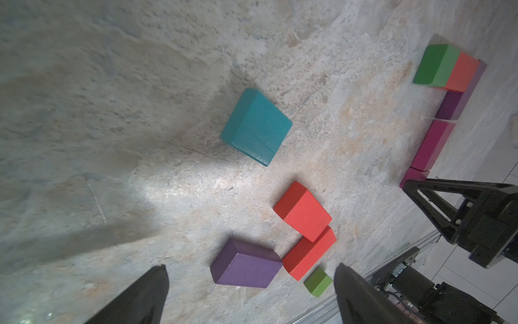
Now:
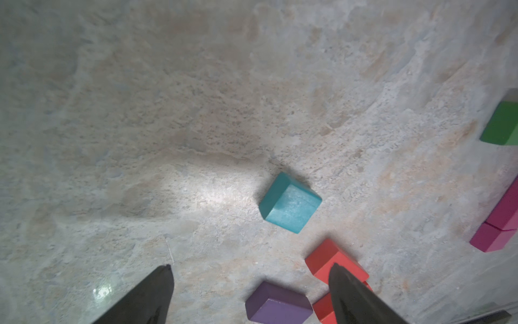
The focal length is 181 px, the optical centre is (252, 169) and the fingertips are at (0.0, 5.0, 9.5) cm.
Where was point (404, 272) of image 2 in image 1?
[355, 218]
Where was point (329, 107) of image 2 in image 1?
[296, 8]
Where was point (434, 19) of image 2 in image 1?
out of view
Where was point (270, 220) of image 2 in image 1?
[236, 158]
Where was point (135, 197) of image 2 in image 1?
[17, 103]
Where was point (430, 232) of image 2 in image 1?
[376, 176]
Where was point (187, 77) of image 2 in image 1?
out of view
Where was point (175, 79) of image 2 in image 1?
out of view
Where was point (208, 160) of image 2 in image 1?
[146, 54]
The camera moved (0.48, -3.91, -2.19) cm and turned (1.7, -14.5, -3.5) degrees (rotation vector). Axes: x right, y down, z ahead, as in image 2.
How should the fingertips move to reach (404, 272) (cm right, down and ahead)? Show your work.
In image 1: (355, 218)
Lens distortion: small, but non-square pixels can throw off triangulation
Depth ≈ 21.4 cm
Right of the camera ≈ 18.1 cm
Down from the camera ≈ 11.5 cm
Offset = (right, down, depth) - fingertips = (18.1, 11.5, 21.4) - (0.0, 5.0, 9.5) = (18.1, 6.5, 11.9) cm
Between the fingers? no
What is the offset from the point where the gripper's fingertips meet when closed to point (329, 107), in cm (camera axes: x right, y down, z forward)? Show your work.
In image 1: (296, 8)
Lens distortion: small
Corrected for the turn = (296, 8) rotated by (-1.7, 14.5, 3.5) degrees = (358, 5)
Parallax in y = 5 - 107 = -102 px
Pixels from centre = 5 - 169 = -164 px
Depth = (focal length × move down - pixels from centre × move ahead) / parallax = (181 × (-3.91) - (-164) × (-2.19)) / (-102) = (-707.71 - 359.16) / (-102) = -1066.87 / (-102) = 10.5 cm
Right of the camera ≈ 4.5 cm
Down from the camera ≈ -3.4 cm
Offset = (right, down, depth) - fingertips = (4.5, -3.4, 10.5) - (0.0, 5.0, 9.5) = (4.5, -8.4, 1.0) cm
Between the fingers? no
